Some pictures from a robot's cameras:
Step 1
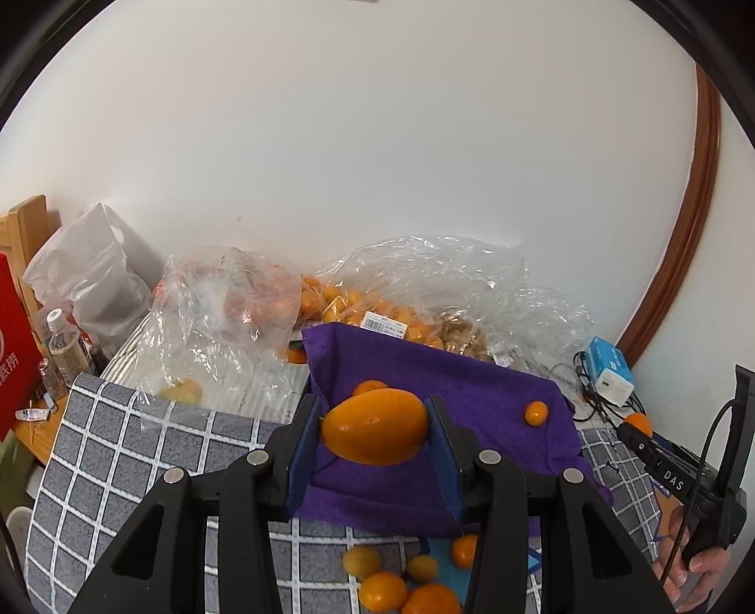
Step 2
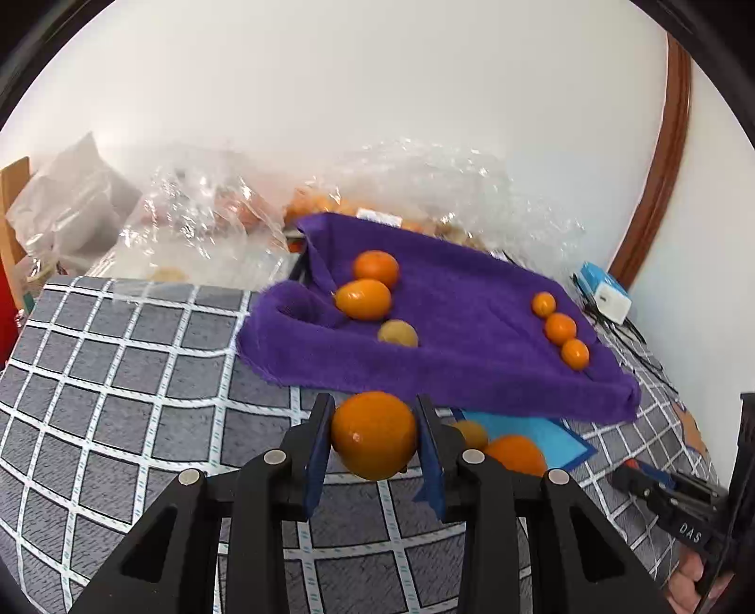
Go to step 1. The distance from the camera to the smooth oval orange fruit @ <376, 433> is 10 centimeters.
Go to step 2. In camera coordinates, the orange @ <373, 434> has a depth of 9 centimeters.
